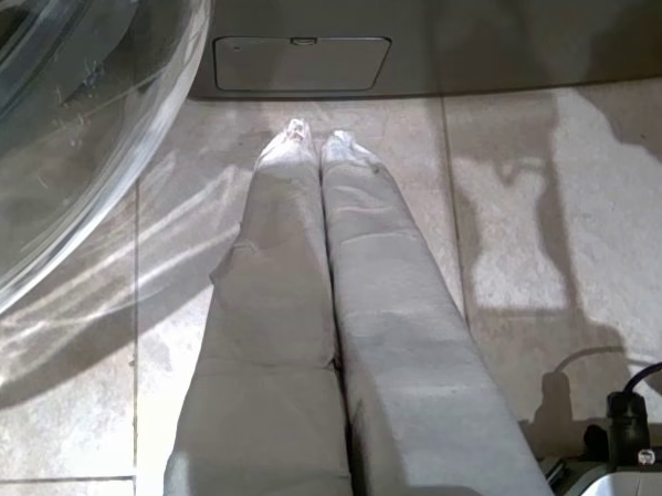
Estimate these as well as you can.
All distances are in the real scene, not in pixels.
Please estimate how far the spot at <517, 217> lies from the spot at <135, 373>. approximately 427 mm
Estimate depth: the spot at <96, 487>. approximately 674 mm
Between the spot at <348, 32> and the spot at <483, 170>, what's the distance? approximately 238 mm
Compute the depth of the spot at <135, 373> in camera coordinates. approximately 701 mm
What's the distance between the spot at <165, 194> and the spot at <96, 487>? approximately 294 mm
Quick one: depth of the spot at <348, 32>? approximately 641 mm
